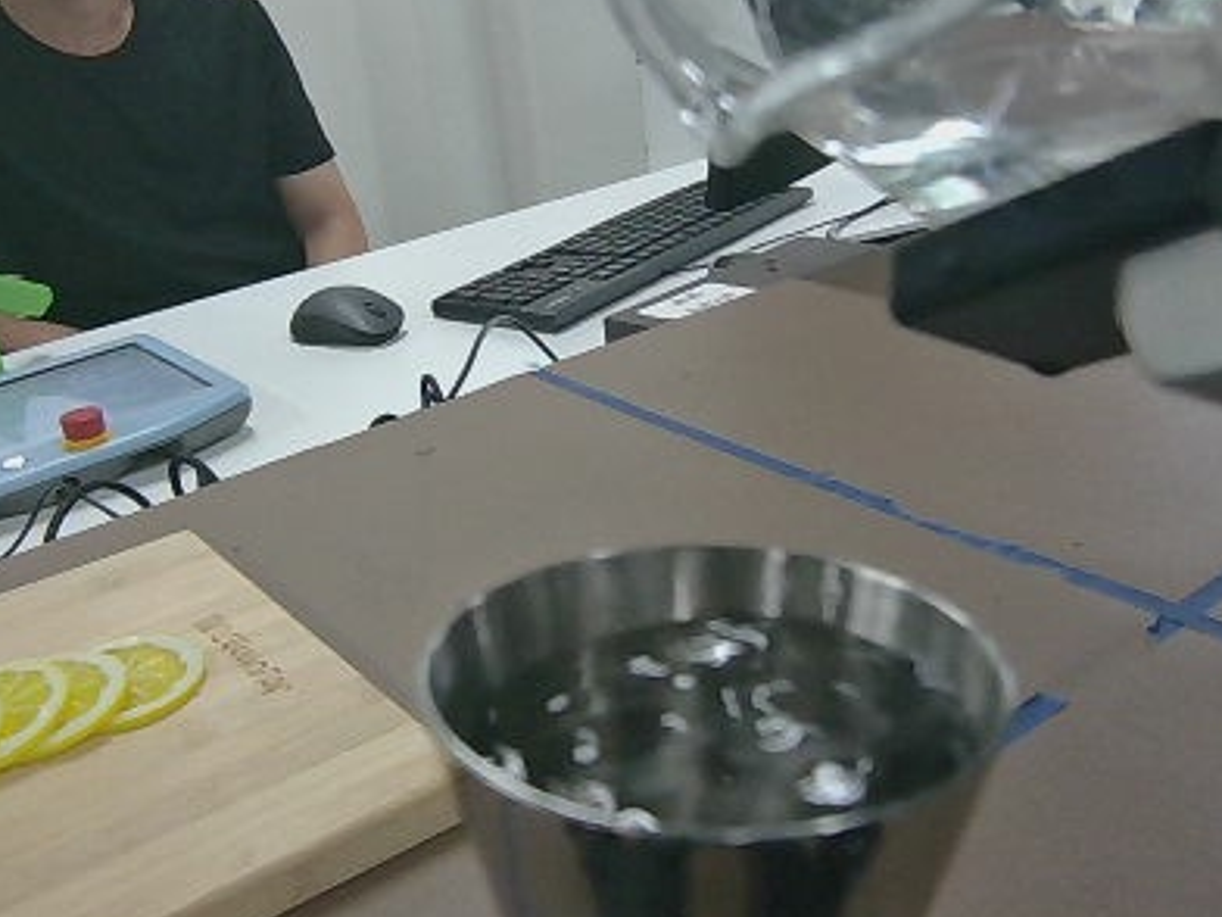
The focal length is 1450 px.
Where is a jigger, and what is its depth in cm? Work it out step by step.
Pixel: (715, 893)
Opposite edges: (472, 837), (955, 837)
Apparent size = 955 - 472 = 483 px
Physical size ≈ 3.6 cm
Distance from the camera = focal length × physical size / apparent size = 1450 × 3.6 / 483 = 10.8 cm
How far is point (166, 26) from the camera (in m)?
1.647
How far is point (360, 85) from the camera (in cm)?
288.1
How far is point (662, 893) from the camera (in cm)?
10.0
